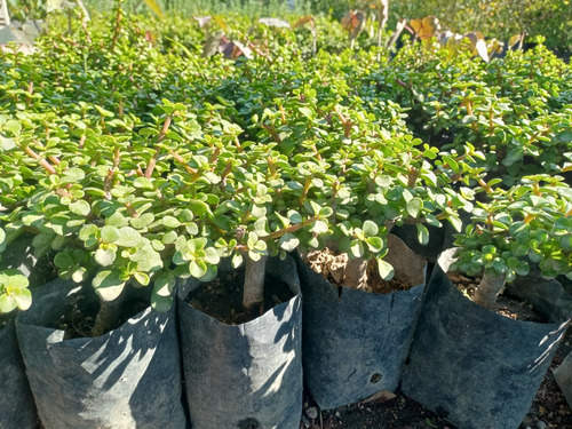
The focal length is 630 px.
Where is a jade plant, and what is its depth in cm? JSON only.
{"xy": [365, 177], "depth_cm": 66.2}
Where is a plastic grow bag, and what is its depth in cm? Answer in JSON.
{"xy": [356, 335], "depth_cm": 74.6}
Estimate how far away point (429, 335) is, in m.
0.775
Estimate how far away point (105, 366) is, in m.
0.634
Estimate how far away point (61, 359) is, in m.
0.619
